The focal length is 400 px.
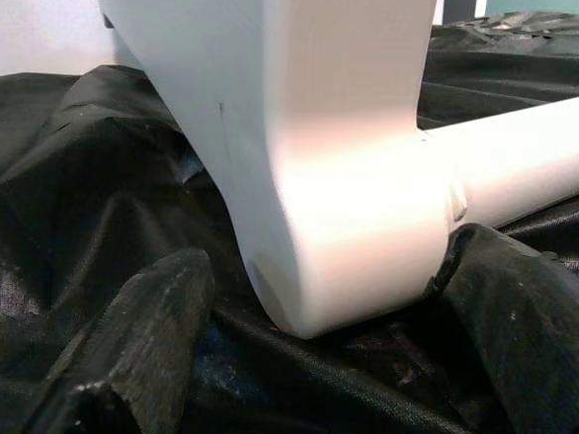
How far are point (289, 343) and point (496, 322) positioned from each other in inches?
1.66

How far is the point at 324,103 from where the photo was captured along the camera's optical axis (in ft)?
0.268

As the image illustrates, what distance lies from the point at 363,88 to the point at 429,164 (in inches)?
0.96

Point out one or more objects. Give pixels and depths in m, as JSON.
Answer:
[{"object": "panel", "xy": [345, 259], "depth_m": 0.084}]

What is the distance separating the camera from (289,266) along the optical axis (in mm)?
89

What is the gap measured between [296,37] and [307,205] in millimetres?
32

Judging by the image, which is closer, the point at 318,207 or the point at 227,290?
the point at 318,207

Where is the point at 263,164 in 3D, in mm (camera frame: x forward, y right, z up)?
(87, -6, 11)

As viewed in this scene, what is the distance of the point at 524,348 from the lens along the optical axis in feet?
0.226

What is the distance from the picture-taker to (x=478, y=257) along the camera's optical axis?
83 millimetres

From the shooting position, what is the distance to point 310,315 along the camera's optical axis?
89 millimetres

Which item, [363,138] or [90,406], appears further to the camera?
[363,138]

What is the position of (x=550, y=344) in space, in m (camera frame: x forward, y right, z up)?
(0.064, 0.041, -0.020)

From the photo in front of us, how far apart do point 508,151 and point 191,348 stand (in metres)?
0.093

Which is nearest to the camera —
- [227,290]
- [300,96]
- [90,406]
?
[90,406]

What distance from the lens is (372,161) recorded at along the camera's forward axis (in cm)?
8.8

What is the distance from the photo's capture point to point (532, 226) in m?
0.117

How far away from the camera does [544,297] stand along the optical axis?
2.64 inches
